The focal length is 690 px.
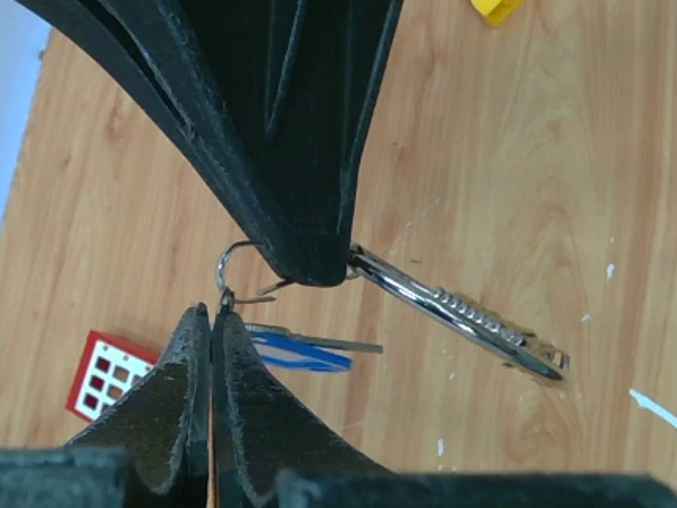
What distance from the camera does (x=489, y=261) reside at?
397 millimetres

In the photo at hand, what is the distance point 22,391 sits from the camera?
1.896 feet

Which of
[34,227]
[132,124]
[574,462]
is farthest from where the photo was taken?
[34,227]

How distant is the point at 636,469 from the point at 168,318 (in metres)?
0.317

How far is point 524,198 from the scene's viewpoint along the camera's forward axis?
396mm

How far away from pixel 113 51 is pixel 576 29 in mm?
328

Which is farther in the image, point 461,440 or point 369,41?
point 461,440

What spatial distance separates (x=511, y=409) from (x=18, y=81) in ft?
2.008

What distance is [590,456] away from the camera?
34.9 cm

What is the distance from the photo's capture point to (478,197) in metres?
0.409

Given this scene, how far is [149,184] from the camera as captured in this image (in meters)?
0.558

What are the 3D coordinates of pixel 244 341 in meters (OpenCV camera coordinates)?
(-0.017, 0.016, 0.122)

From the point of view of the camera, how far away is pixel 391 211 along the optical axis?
1.430 feet

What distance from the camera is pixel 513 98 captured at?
1.358 ft

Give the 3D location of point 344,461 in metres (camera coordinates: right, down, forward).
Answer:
(0.000, 0.022, 0.076)

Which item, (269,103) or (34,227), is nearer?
(269,103)

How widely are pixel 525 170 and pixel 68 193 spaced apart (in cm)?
41.4

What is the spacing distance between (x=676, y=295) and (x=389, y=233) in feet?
0.503

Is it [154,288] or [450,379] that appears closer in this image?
[450,379]

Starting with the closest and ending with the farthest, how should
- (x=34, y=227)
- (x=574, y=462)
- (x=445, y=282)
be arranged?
(x=574, y=462) < (x=445, y=282) < (x=34, y=227)

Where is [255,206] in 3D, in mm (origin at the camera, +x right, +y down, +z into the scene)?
(-18, -10, 145)

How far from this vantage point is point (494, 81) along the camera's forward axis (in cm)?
42.3
